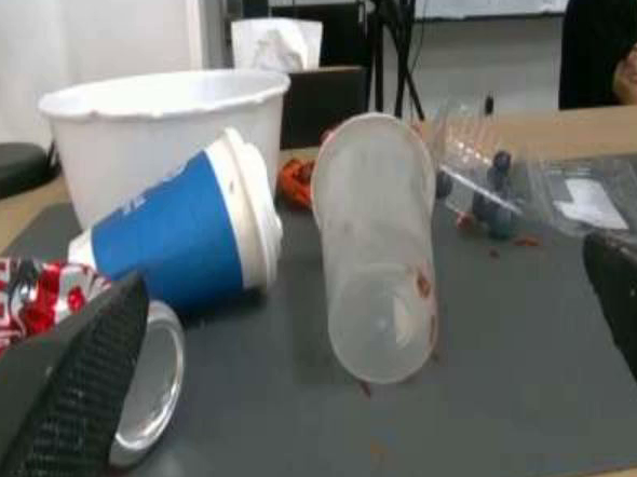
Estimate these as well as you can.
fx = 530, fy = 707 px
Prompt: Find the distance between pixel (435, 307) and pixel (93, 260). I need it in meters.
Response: 0.196 m.

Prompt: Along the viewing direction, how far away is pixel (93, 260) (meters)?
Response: 0.308 m.

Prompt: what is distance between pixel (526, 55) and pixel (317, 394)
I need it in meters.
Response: 3.010 m.

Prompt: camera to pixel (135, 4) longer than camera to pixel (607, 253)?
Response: Yes.

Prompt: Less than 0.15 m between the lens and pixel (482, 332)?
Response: No.

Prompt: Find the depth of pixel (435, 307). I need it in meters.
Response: 0.273 m.

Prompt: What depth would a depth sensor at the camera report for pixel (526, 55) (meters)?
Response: 2.931 m.

